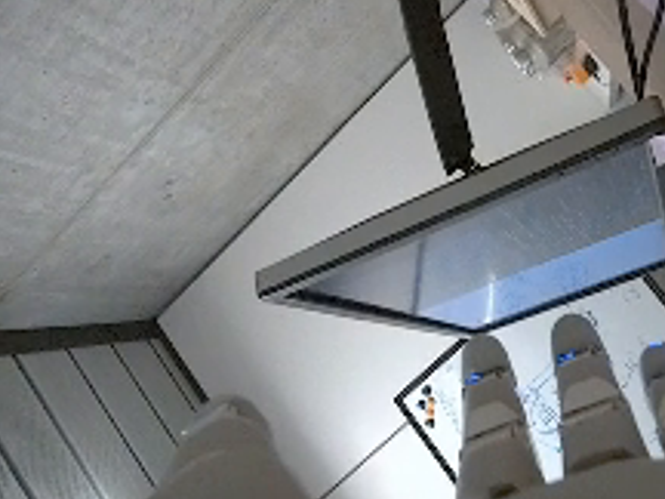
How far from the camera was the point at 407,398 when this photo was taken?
2.051 meters

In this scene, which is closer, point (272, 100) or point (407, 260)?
point (407, 260)

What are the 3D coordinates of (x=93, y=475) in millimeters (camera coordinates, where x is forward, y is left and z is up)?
(1958, 643, -580)

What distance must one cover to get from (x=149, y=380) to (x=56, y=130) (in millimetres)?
1037

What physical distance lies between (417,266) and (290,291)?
127 millimetres

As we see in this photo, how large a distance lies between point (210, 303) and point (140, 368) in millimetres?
343

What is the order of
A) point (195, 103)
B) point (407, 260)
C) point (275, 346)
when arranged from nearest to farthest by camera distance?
point (407, 260)
point (195, 103)
point (275, 346)

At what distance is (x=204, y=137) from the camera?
1.983 meters

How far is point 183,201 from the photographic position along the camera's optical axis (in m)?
2.186

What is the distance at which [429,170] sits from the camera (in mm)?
2271

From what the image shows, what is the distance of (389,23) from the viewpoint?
2072mm

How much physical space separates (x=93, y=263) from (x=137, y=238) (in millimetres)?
138

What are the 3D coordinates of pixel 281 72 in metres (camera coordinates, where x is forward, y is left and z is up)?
(1.956, 0.126, 0.447)

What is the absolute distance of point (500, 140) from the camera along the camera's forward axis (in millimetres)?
2163

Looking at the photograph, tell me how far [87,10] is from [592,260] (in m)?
1.045

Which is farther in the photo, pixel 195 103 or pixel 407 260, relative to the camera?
pixel 195 103

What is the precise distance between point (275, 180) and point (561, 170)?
6.462 ft

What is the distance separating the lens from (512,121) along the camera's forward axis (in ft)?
7.042

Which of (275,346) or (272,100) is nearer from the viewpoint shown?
(272,100)

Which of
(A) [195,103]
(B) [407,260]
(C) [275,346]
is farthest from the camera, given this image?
(C) [275,346]

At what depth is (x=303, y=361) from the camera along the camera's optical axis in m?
2.437

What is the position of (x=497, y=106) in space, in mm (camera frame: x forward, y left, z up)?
(2174, -542, 421)

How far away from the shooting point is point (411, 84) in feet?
7.634
